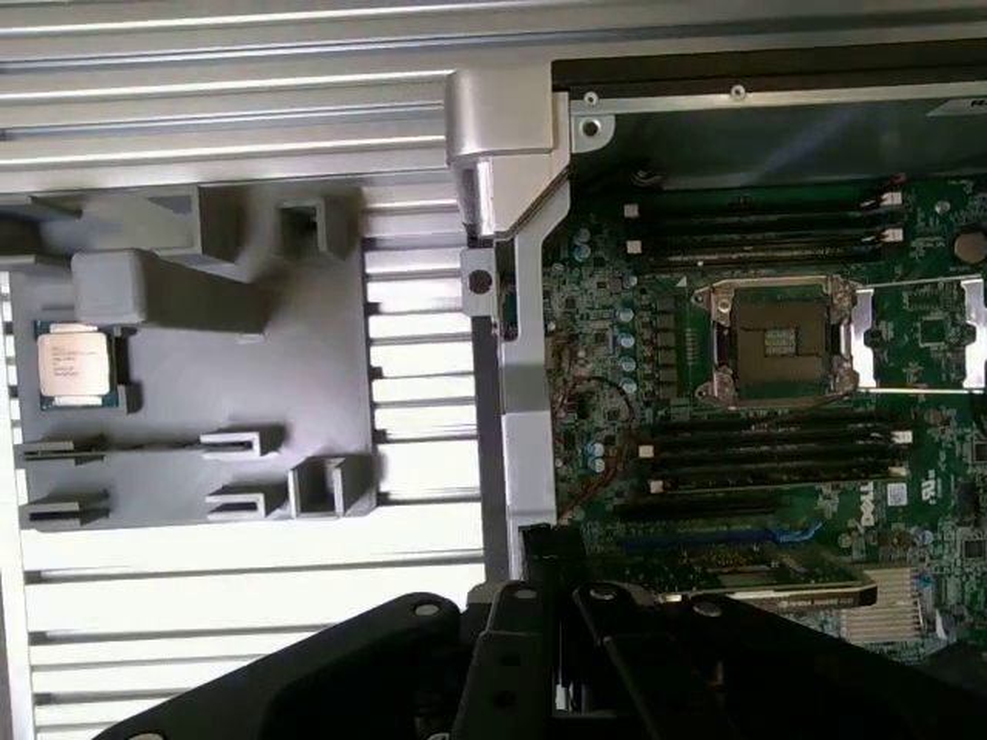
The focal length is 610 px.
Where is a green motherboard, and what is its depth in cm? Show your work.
Position in the image: (765, 361)
Edges: (764, 188), (764, 592)
Size in the image = 592 − 188 = 404 px
Actual size ≈ 22.4 cm
Distance = focal length × actual size / size in the image = 610 × 22.4 / 404 = 33.8 cm
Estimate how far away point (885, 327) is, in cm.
35.6
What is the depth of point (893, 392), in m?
0.356
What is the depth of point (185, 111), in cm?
36.9
